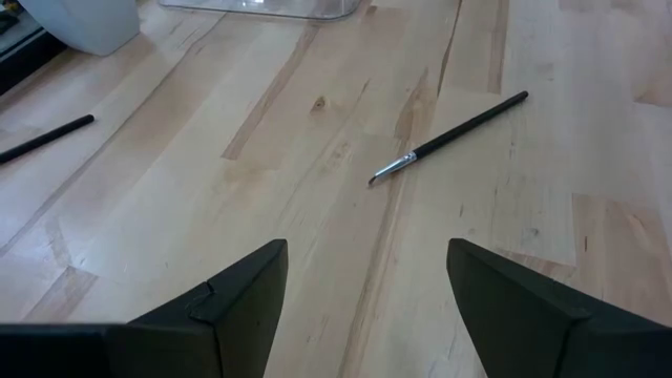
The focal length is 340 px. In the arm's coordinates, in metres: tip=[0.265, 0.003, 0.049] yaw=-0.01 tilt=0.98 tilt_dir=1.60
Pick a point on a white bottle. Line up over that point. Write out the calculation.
White bottle: at (95, 25)
Spot straight below the gripper: (369, 311)
Gap right in the image: about -0.225 m
Gap up in the image: about 0.240 m
Image right, in the arm's axes = (cos(yaw), sin(yaw)) = (cos(-0.01), sin(-0.01)) = (1.000, -0.010)
Image up, in the arm's axes = (-sin(yaw), cos(yaw)) = (0.010, 1.000)
Move = gap right * image right + gap up * image up = -0.225 * (1.000, -0.010) + 0.240 * (0.010, 1.000) = (-0.223, 0.242) m
Goal = tip + move = (0.265, 0.003) + (-0.223, 0.242) = (0.042, 0.245) m
Length of the move = sqrt((-0.223)^2 + 0.242^2) = 0.329 m
Lined up already (within 0.02 m)? 0.329 >= 0.02, so no
